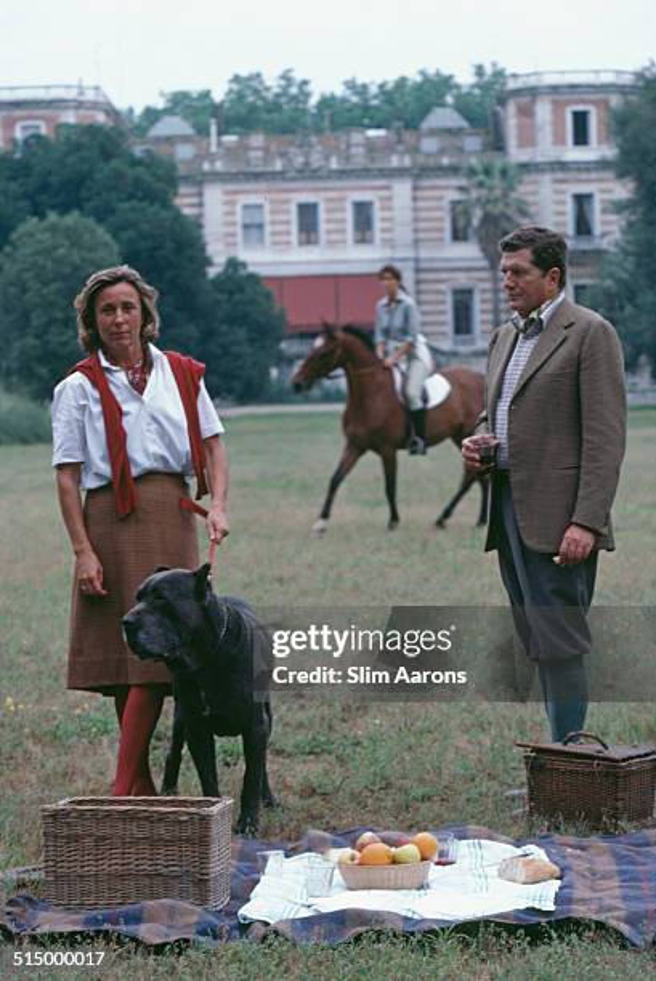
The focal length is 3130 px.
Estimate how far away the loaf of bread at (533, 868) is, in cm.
888.3
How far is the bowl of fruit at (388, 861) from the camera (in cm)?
885.0
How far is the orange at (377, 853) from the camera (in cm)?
887.0
